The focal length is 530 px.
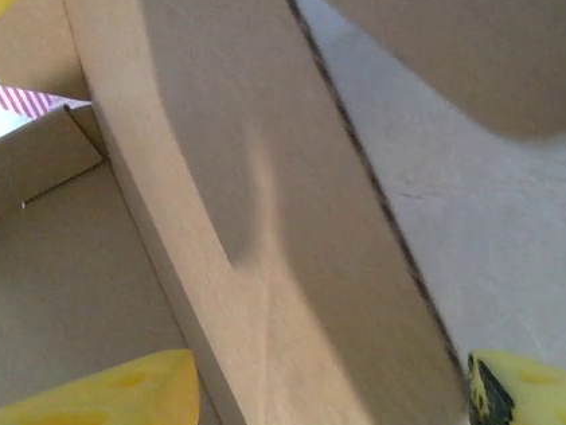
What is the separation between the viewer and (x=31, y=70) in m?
0.25

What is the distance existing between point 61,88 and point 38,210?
7.5 centimetres

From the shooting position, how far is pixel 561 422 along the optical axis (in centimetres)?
6.7

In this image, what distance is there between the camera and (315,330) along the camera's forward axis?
0.562 feet

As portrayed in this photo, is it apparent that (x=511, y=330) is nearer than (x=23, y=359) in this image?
Yes

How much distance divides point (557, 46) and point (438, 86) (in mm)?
38

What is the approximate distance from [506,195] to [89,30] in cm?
19.2

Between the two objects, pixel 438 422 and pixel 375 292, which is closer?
pixel 438 422

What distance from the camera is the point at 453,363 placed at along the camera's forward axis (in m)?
0.14

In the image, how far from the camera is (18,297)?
11.18 inches

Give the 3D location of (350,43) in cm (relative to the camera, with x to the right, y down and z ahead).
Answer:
(2.7, -6.7, 20.5)

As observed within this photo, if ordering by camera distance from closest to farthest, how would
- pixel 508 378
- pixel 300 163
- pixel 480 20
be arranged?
pixel 508 378 < pixel 480 20 < pixel 300 163

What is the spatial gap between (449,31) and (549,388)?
0.13 metres

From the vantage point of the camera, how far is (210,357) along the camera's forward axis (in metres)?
0.22

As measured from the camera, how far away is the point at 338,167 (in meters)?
0.19

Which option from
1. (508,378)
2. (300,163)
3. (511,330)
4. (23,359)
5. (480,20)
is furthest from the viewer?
(23,359)

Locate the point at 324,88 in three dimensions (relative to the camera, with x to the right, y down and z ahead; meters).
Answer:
(0.017, -0.050, 0.207)

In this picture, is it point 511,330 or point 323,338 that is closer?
point 511,330

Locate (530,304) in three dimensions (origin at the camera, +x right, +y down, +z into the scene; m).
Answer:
(0.061, 0.023, 0.127)

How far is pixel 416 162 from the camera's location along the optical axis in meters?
0.17

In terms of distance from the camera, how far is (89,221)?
298 millimetres

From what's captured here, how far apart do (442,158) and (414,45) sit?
4.6cm
